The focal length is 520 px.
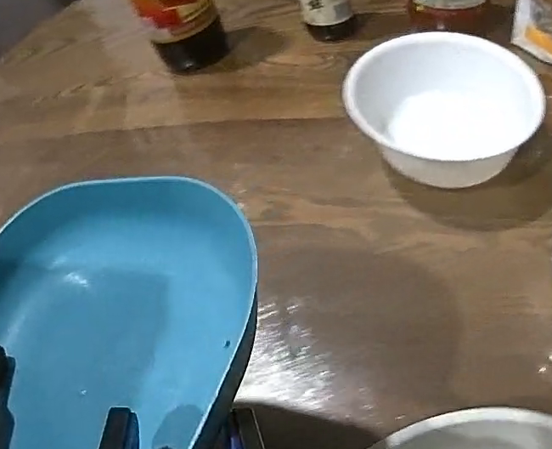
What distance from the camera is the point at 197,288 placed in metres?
0.161

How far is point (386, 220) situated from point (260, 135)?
0.384 feet

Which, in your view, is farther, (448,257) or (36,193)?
(36,193)

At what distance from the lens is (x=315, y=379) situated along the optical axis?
247mm

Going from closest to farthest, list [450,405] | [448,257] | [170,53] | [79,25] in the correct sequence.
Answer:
1. [450,405]
2. [448,257]
3. [170,53]
4. [79,25]

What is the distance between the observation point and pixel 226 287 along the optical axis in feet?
0.511

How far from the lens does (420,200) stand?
30.1 cm

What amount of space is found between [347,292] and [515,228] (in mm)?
105

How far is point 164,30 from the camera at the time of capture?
40.0 cm

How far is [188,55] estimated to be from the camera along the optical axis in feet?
1.386

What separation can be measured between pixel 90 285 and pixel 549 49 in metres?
0.358

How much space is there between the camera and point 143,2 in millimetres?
380

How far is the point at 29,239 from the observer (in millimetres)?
180

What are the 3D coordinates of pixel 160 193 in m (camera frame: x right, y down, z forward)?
(-0.038, -0.011, 0.170)

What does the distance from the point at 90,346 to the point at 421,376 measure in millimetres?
155

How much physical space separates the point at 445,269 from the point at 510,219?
0.053m

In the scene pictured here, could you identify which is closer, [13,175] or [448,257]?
[448,257]

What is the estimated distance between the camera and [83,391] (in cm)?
15.0

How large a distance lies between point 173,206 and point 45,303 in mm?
61

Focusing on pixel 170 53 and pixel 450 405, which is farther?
pixel 170 53

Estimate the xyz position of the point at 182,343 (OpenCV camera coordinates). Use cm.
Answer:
(-2.8, 3.5, 15.1)

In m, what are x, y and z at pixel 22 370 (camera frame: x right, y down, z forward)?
(-0.087, 0.050, 0.161)

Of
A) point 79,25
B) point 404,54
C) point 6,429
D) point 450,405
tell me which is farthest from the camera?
point 79,25
